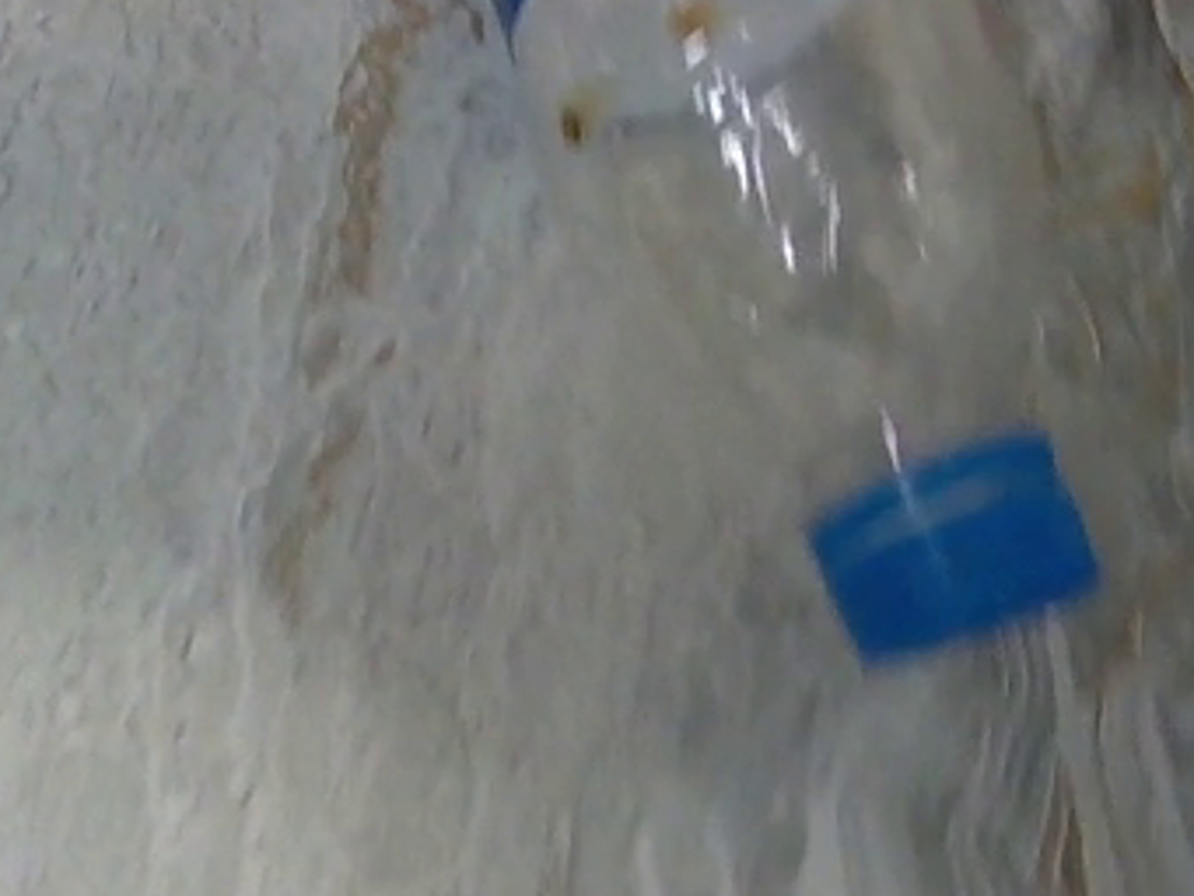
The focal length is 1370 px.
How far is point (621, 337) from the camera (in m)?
0.210
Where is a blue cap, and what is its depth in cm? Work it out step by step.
Pixel: (947, 544)
Edges: (831, 592), (1074, 502)
Size in pixels = sqrt((1074 - 831)**2 + (592 - 502)**2) = 259 px
True size ~ 2.9 cm
Distance from the camera = focal length * true size / size in pixels = 1370 * 2.9 / 259 = 15.3 cm
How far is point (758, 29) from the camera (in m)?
0.154
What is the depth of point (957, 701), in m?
0.191
